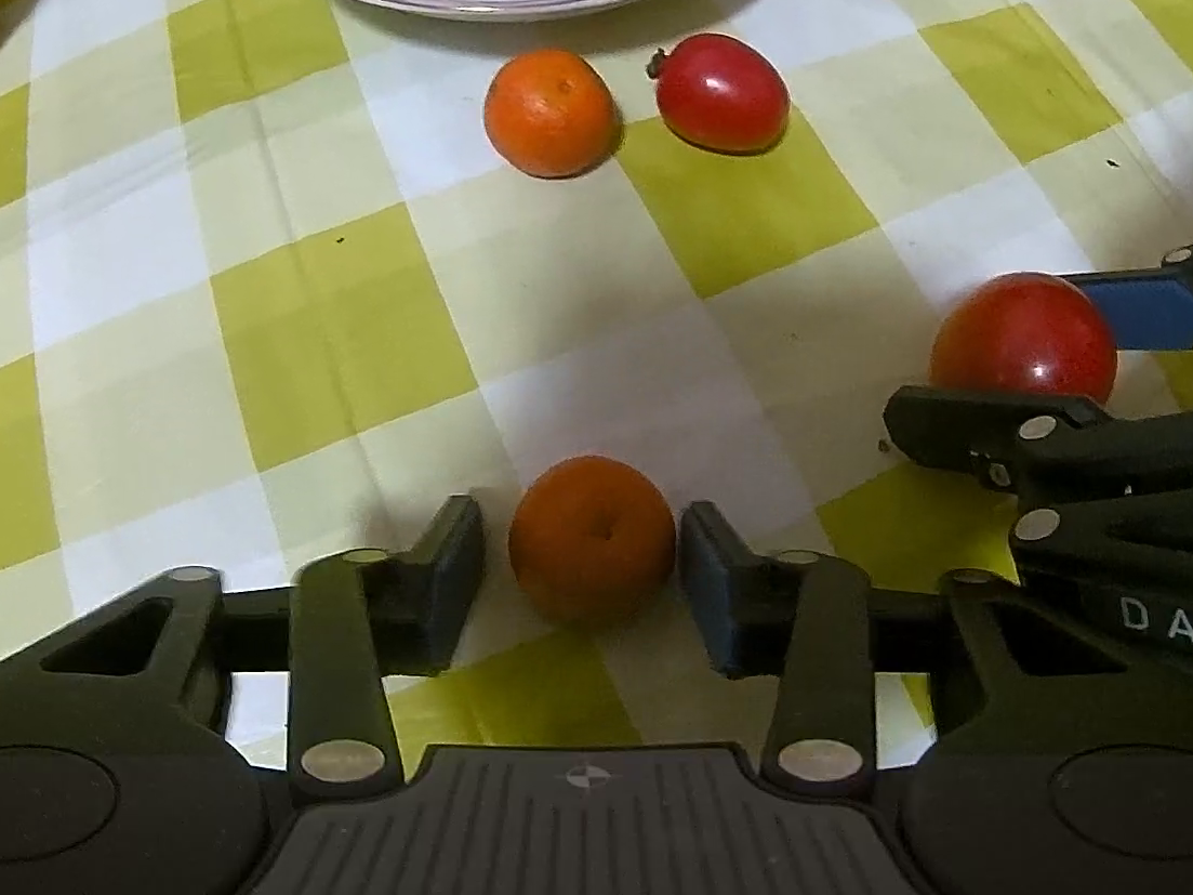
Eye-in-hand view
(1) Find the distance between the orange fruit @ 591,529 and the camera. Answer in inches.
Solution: It's roughly 5.5 in from the lens.
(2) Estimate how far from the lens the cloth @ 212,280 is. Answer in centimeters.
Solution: 19.0 cm.
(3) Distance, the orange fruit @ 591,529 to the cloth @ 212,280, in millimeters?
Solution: Just about 118 mm.
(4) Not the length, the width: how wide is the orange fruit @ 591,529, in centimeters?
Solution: 3.1 cm, roughly.
